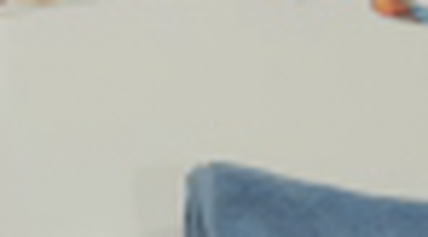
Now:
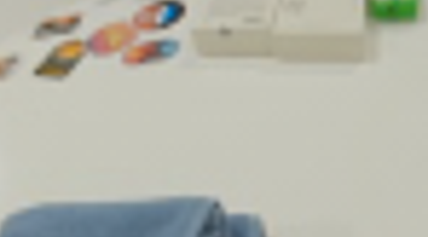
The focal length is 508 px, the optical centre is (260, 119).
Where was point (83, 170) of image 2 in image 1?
[359, 113]
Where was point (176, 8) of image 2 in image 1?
out of view
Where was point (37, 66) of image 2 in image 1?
out of view
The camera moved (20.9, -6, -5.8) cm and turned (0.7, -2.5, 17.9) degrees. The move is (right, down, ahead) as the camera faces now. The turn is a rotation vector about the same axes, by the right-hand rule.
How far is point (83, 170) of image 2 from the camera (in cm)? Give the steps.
Match in image 1: (359, 113)
Lens distortion: too large to triangulate
Depth ≈ 37.3 cm
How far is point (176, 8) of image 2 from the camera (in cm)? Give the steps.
Match in image 1: out of view, so can't triangulate
Depth ≈ 52.2 cm
